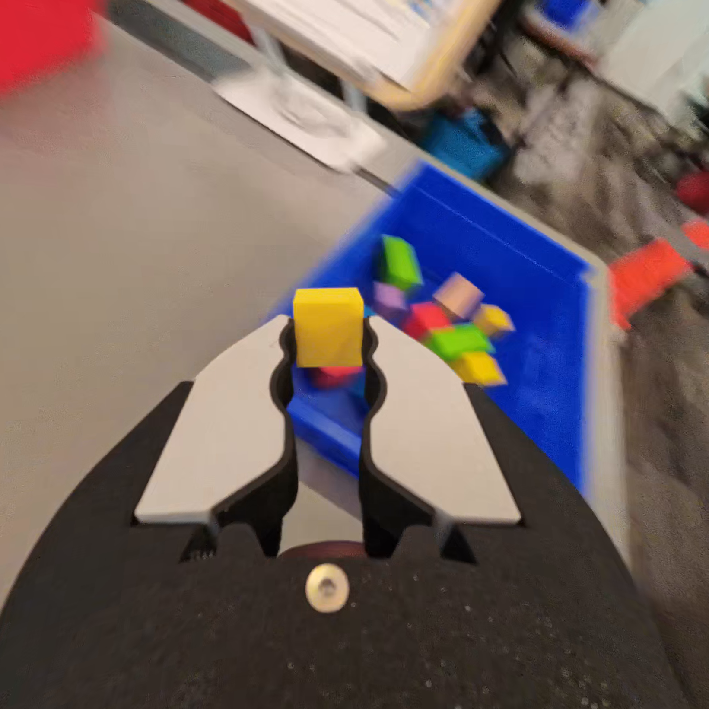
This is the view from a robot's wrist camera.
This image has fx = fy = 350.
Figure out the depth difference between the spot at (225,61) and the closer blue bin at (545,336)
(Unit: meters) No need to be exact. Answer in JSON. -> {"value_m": 0.19}
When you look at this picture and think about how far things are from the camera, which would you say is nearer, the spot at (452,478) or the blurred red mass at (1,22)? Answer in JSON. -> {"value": "spot at (452,478)"}
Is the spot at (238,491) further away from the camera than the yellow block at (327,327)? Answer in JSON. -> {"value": false}
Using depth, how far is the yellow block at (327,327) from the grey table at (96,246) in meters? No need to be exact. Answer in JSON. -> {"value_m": 0.29}
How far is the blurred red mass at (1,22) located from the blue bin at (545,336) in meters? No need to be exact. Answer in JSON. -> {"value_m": 0.61}
